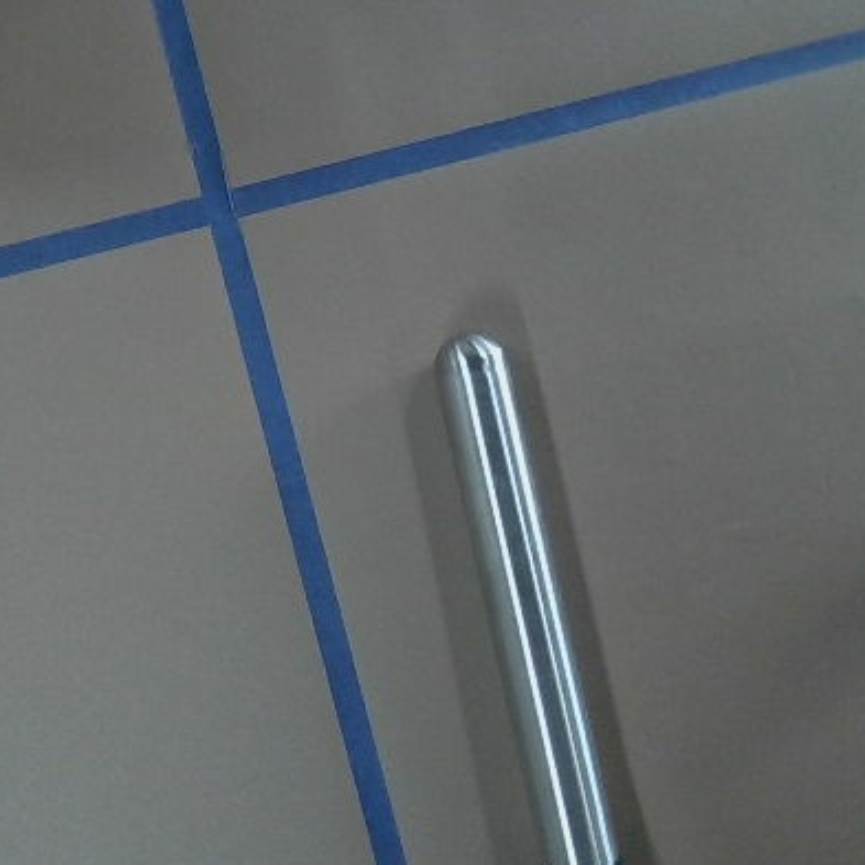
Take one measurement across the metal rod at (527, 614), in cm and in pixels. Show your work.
Real size ≈ 2.3 cm
Opposite edges: (491, 623), (562, 607)
Size in the image = √((562 - 491)² + (623 - 607)²) = 73 px
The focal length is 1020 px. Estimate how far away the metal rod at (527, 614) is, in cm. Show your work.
Depth = focal length × real size / size in the image = 1020 × 2.3 / 73 = 32.1 cm
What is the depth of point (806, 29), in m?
0.346
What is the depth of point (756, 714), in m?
0.348
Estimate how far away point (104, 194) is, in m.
0.336
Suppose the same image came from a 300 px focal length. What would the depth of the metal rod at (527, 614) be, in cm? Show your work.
Depth = focal length × real size / size in the image = 300 × 2.3 / 73 = 9.5 cm
